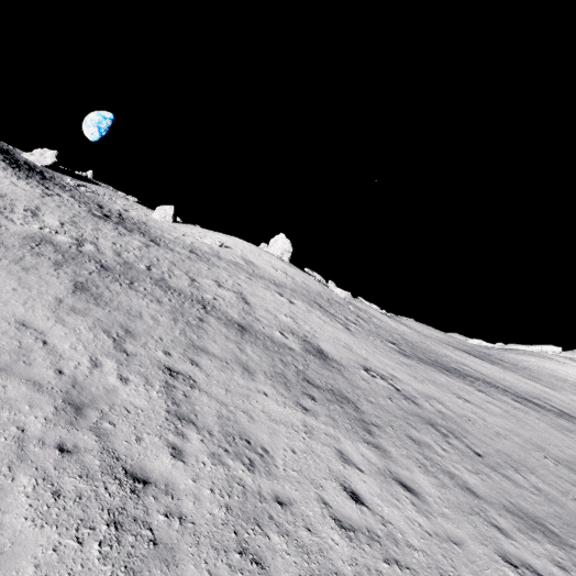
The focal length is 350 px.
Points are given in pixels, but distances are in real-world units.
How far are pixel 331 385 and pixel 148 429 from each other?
7.96 meters

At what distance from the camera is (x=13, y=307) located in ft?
32.7

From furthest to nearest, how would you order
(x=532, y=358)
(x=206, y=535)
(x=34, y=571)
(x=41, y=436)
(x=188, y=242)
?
1. (x=532, y=358)
2. (x=188, y=242)
3. (x=41, y=436)
4. (x=206, y=535)
5. (x=34, y=571)

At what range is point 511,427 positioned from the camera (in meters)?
18.1

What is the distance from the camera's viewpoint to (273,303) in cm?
2366

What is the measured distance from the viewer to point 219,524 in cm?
615

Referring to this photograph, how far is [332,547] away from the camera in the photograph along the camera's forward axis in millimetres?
6678

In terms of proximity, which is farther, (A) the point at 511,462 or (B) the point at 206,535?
(A) the point at 511,462

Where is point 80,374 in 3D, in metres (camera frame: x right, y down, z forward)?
(-4.96, 2.04, 8.43)

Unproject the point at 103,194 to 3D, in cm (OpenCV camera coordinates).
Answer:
(-2344, -1199, 4330)

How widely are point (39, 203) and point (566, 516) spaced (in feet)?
102

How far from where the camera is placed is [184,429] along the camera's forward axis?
8.11 m

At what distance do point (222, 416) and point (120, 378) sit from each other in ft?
9.00

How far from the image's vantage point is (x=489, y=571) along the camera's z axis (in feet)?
25.5

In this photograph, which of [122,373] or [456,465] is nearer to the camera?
[122,373]

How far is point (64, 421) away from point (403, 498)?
7.82 m

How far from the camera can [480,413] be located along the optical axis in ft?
59.8

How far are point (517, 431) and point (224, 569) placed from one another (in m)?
17.3

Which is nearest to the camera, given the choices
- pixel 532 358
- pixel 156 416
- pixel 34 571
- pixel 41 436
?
pixel 34 571

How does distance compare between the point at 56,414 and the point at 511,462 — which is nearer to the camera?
the point at 56,414

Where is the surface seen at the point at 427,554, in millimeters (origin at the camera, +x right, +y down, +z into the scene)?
(2758, 5292, 7499)

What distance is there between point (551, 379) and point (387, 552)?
53001mm

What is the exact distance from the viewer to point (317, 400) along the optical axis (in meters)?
12.2
